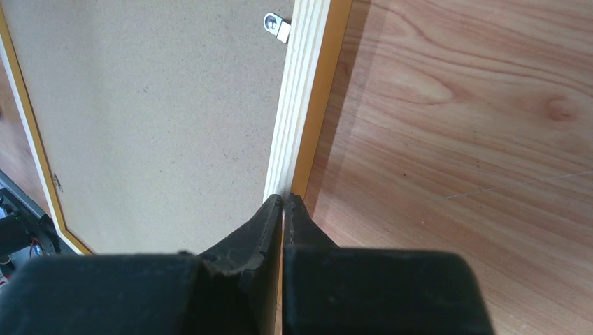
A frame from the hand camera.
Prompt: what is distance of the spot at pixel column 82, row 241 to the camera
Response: 42.0 cm

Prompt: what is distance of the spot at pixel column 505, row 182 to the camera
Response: 11.1 cm

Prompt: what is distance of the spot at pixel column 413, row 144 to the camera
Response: 12.5 cm

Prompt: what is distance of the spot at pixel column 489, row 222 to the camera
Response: 11.9 cm

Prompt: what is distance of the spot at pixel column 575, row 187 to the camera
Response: 10.1 cm

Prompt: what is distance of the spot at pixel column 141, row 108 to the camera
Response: 22.2 cm

